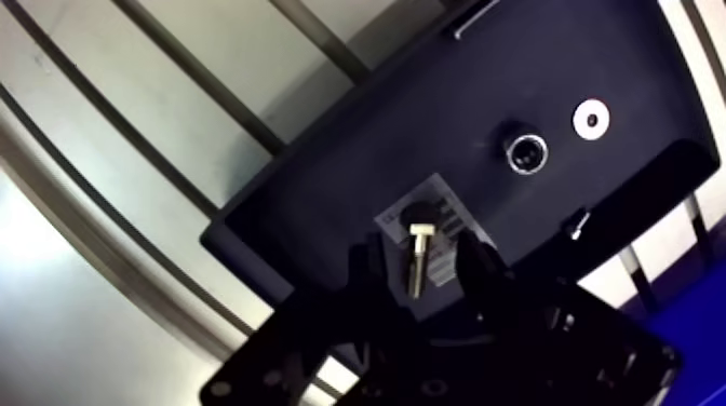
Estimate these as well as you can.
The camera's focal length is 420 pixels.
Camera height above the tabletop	0.171 metres
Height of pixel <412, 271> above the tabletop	0.017 metres
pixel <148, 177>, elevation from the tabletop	0.000 metres
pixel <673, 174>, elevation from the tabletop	0.019 metres
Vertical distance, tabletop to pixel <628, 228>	0.026 metres
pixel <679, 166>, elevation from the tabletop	0.018 metres
